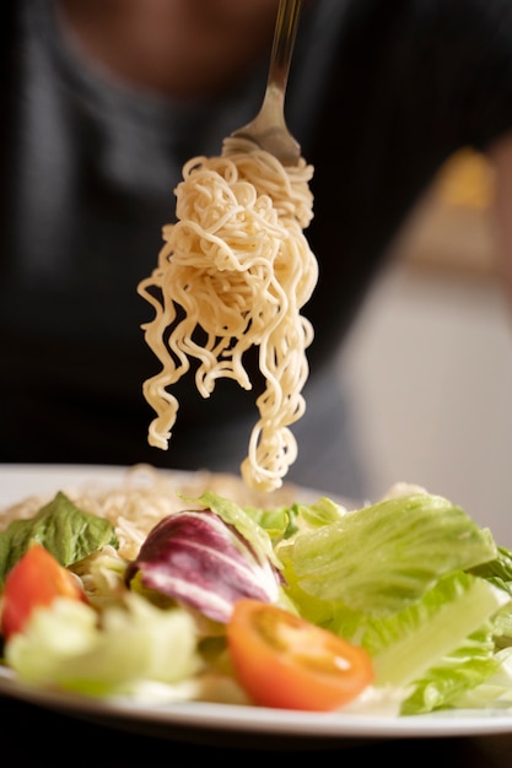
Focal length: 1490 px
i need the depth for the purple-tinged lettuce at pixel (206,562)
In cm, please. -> Roughly 48.0 cm from the viewpoint.
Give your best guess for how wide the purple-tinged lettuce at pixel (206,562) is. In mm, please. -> That'd be about 47 mm.
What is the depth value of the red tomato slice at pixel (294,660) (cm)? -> 44.2 cm.
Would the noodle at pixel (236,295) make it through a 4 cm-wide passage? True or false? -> false
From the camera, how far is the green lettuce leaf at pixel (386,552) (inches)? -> I'd estimate 19.5 in.
